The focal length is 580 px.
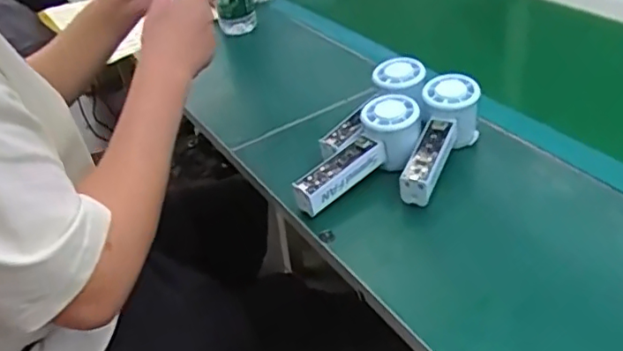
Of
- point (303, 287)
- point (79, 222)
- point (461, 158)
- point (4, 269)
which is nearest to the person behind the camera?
point (4, 269)

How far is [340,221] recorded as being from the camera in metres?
0.55

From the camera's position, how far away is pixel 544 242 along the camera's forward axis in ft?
1.94

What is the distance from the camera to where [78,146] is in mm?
581

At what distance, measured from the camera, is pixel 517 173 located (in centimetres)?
60.1

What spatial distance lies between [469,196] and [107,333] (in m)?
0.38

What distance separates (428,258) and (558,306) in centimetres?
14.0

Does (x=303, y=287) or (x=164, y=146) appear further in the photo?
(x=303, y=287)

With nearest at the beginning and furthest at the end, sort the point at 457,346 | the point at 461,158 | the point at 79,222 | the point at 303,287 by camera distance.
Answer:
the point at 79,222 → the point at 457,346 → the point at 461,158 → the point at 303,287

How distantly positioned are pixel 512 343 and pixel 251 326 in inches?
16.82

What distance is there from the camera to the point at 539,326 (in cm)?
57.6

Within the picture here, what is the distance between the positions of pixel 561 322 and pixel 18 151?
511 millimetres

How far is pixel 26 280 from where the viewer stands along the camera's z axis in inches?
16.55

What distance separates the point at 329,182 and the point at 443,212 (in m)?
0.12

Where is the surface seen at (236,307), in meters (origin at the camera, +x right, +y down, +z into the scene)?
(-0.109, 0.192, 0.852)

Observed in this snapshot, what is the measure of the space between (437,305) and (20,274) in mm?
367

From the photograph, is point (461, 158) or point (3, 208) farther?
point (461, 158)

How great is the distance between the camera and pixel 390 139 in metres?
0.58

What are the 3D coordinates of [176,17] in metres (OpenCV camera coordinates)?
(-0.149, -0.175, 0.647)

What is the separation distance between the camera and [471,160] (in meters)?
0.62

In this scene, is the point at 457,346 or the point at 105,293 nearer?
the point at 105,293

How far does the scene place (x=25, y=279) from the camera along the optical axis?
0.42 m

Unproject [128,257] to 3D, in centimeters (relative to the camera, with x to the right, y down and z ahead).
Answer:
(-15.9, 7.2, 50.9)
